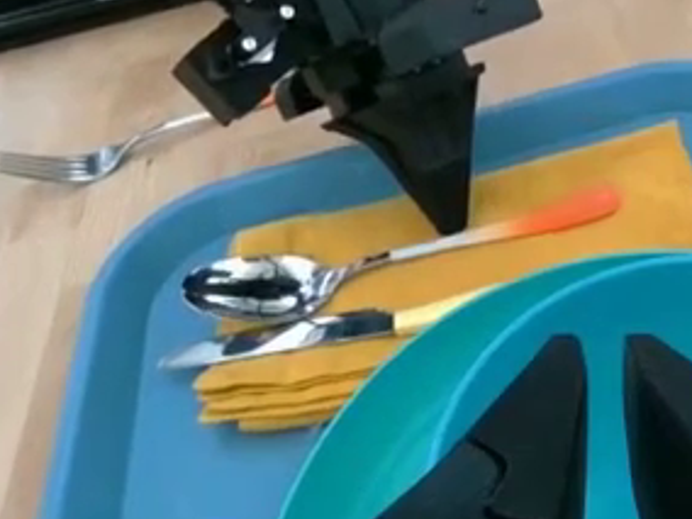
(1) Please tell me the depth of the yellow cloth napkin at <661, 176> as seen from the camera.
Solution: The yellow cloth napkin at <661, 176> lies at roughly 351 mm from the camera.
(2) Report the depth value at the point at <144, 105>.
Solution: The point at <144, 105> lies at roughly 546 mm from the camera.
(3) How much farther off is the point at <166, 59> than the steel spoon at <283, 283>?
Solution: From the camera, the point at <166, 59> is more distant than the steel spoon at <283, 283> by 215 mm.
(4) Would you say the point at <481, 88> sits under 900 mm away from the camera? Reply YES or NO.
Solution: YES
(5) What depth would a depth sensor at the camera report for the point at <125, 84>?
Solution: From the lens, the point at <125, 84> is about 572 mm away.
